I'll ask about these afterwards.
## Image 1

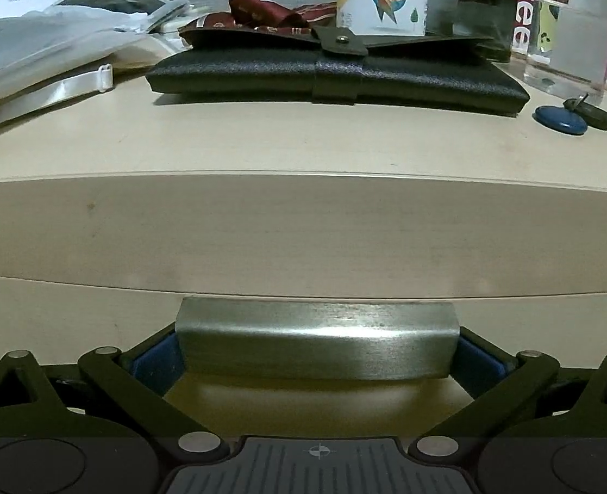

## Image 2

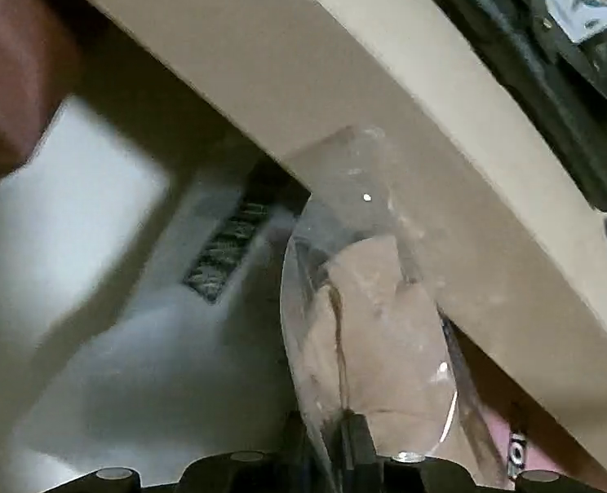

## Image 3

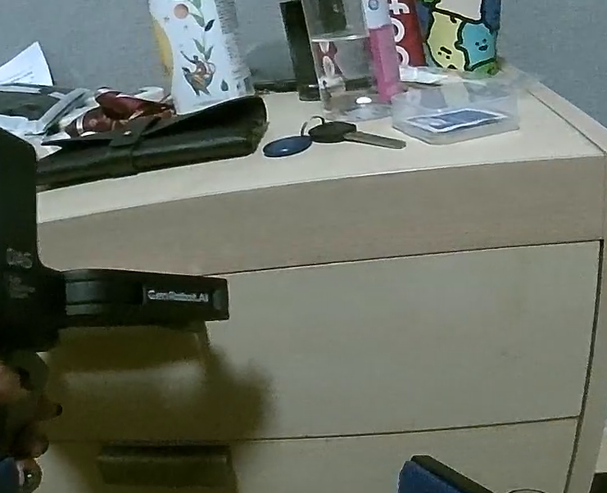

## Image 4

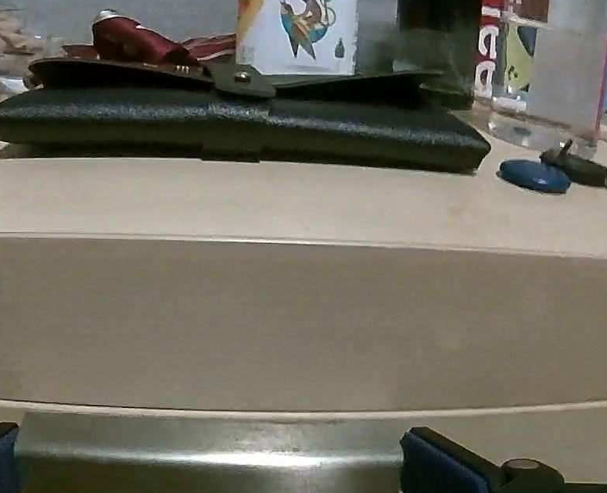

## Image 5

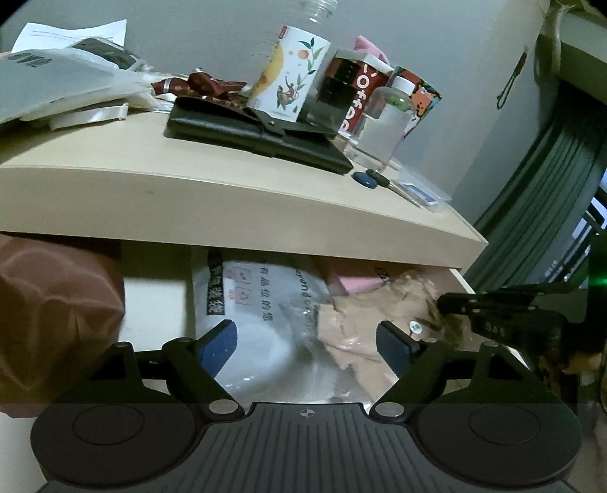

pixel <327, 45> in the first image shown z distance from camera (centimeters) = 14.7
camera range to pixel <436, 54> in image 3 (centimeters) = 48.0
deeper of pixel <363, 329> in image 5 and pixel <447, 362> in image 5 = pixel <363, 329> in image 5
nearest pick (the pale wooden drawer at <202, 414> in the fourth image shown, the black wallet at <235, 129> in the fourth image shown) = pale wooden drawer
